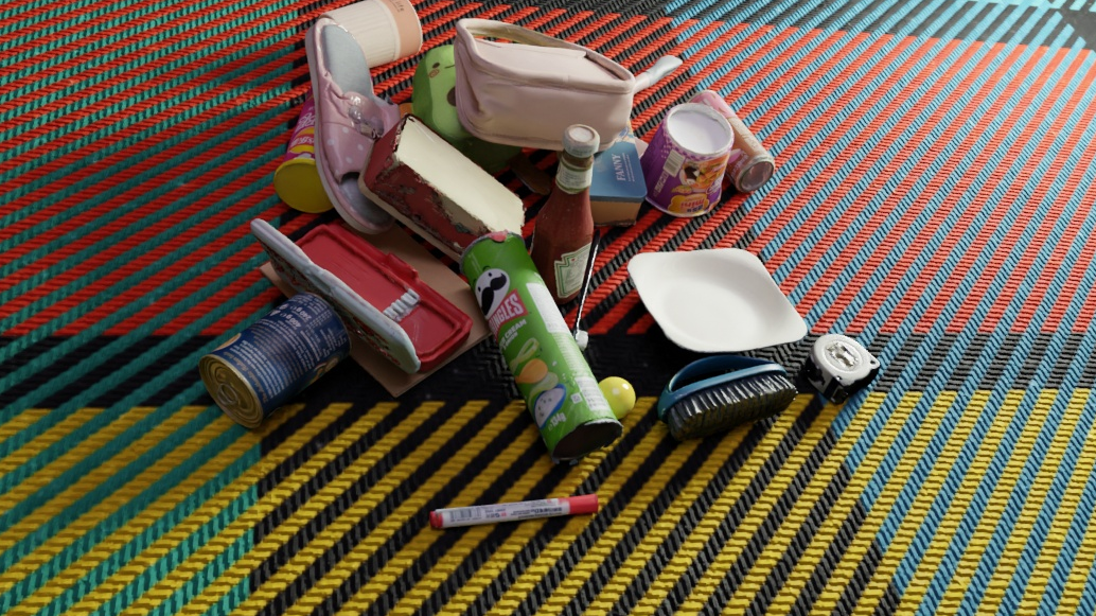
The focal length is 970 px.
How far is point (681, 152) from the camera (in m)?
1.10
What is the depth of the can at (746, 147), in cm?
123.4
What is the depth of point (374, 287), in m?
0.87
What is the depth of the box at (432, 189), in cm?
99.6
